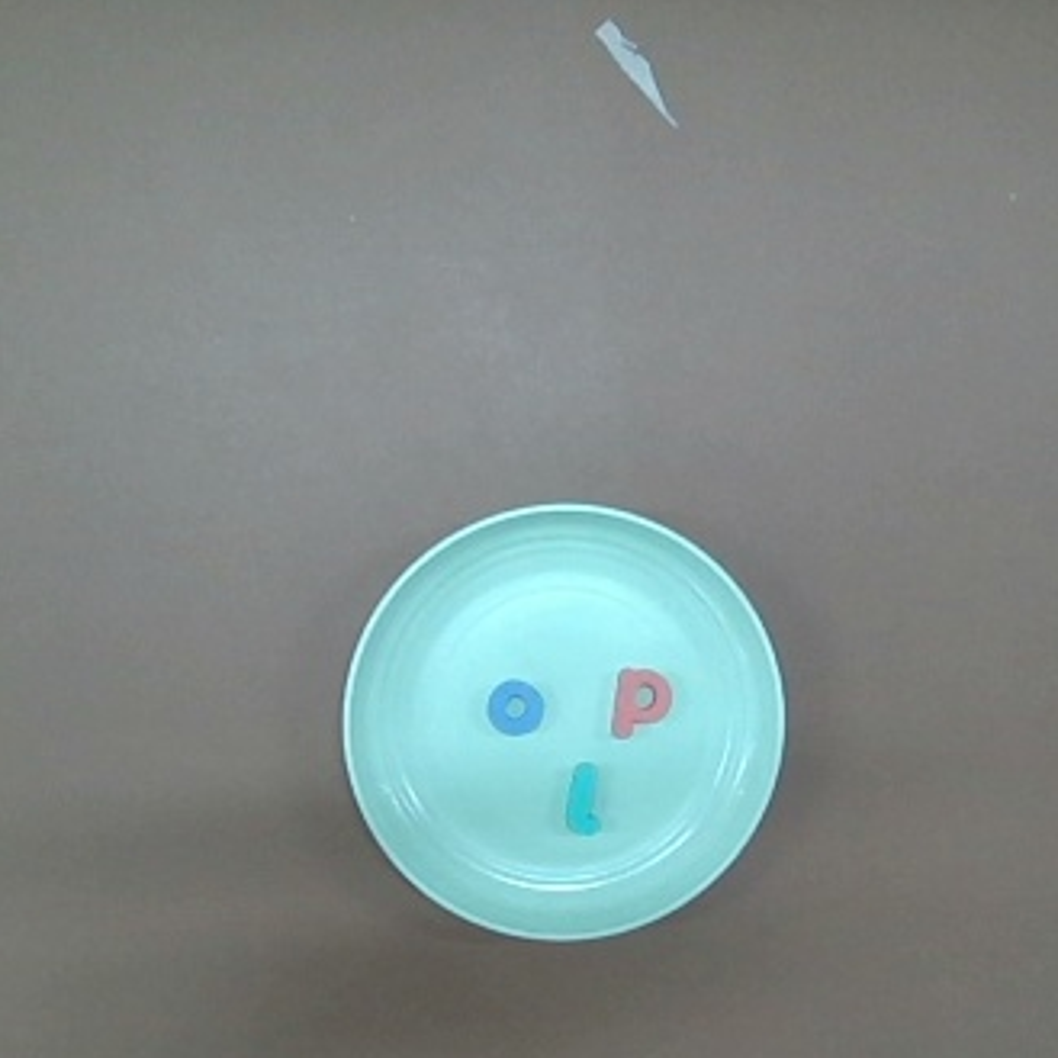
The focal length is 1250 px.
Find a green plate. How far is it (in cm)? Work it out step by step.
Position in the image: (567, 693)
Opposite edges: (345, 721), (783, 721)
Size in the image = 783 − 345 = 438 px
Real size ≈ 19.6 cm
Depth = focal length × real size ÷ size in the image = 1250 × 19.6 ÷ 438 = 55.9 cm
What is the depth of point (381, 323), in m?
0.56
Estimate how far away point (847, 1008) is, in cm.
61.1
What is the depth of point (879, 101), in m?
0.56
